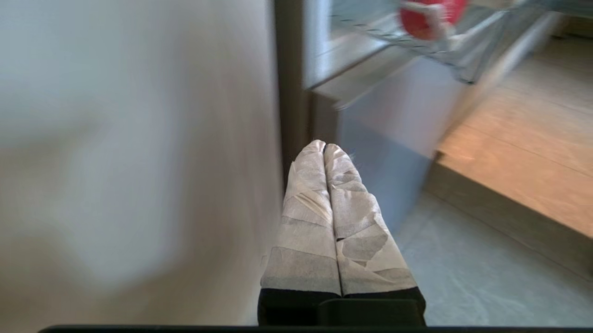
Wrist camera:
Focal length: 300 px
From the camera, how far is the spot at [46, 75]?
Answer:
20.5 centimeters
Between the spot at [524, 77] and the spot at [410, 151], which is further from where the shot was taken?
Answer:
the spot at [524, 77]
what depth is the spot at [517, 186] at
Answer:
132.0 centimeters
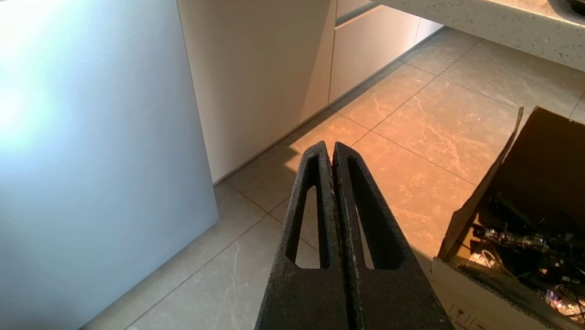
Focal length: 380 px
From the camera, how far is the spot at [110, 141]?
Answer:
75.3 centimeters
Between the spot at [4, 193] and the spot at [382, 165], which is further from where the shot was taken?
Answer:
the spot at [382, 165]
what depth is the spot at [227, 245] at
Answer:
113.8 centimeters
